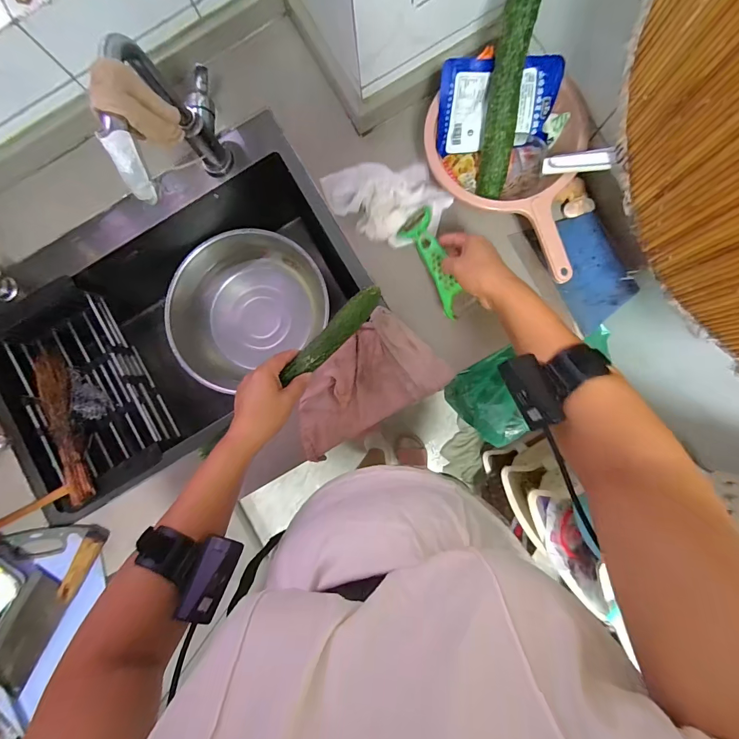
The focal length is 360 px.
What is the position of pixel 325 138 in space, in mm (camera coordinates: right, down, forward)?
(-99, -513, 788)

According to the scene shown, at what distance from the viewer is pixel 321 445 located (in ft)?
1.865

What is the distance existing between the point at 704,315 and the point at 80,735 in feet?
2.161

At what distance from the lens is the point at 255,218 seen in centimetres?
68.9

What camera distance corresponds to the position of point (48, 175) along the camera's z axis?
2.076ft

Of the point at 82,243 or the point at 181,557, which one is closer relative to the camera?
the point at 181,557

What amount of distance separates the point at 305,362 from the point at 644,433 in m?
0.362

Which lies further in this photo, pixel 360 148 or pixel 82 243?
pixel 360 148

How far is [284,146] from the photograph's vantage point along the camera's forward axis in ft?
1.947

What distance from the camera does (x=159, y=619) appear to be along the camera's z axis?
0.317 m

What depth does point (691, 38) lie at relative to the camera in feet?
1.001

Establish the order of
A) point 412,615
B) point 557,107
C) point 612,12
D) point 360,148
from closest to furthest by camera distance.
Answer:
point 412,615 → point 612,12 → point 557,107 → point 360,148

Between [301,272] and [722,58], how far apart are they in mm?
639

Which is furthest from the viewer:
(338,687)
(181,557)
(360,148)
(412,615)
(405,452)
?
(405,452)

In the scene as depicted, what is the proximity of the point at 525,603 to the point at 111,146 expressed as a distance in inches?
21.02

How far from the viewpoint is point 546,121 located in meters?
0.520

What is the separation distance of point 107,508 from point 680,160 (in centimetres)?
89.7

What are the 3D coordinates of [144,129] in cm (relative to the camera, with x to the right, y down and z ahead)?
(-24.3, -26.0, 38.0)

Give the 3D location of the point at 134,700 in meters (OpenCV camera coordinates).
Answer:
(-0.174, 0.245, 0.270)

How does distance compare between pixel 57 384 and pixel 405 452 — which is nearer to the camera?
pixel 57 384

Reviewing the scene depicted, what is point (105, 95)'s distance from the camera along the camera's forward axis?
1.134ft

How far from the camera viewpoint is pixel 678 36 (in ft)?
1.028

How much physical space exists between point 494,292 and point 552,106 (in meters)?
0.321
